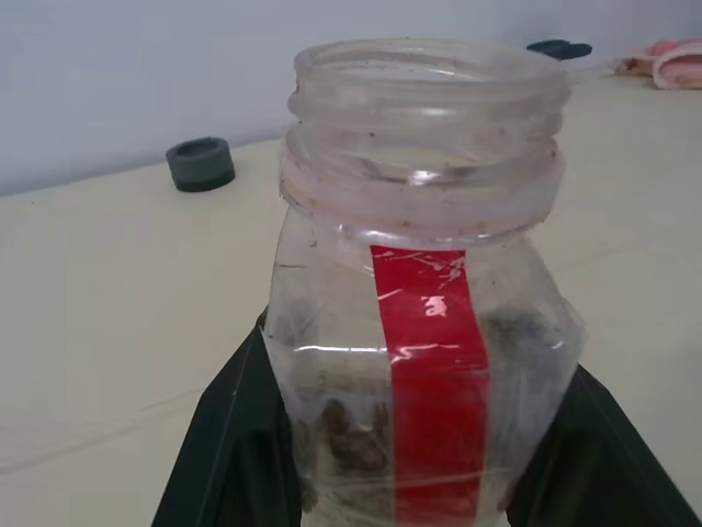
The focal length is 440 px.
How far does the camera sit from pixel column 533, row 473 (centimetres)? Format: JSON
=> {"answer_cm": 6.6}
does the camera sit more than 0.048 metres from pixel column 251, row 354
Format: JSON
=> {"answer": true}
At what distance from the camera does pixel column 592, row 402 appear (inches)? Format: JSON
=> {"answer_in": 2.6}
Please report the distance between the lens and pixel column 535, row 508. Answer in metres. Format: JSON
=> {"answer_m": 0.066}
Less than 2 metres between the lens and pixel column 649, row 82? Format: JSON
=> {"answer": true}
